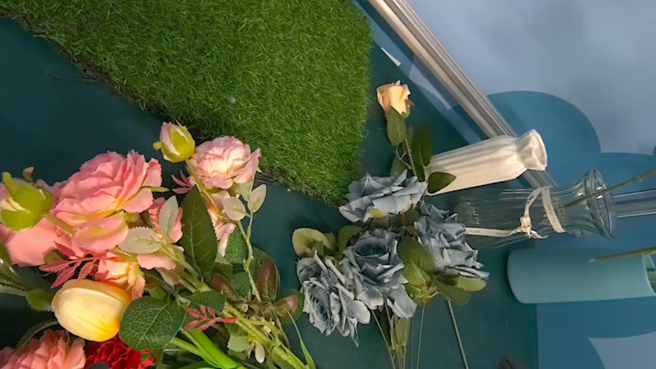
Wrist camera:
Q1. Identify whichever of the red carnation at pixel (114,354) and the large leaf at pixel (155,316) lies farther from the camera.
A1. the large leaf

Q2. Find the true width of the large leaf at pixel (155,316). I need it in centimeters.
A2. 3.4 centimeters

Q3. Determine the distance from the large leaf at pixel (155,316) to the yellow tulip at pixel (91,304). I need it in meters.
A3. 0.038 meters

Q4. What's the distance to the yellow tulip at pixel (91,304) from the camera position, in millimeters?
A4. 232 millimeters

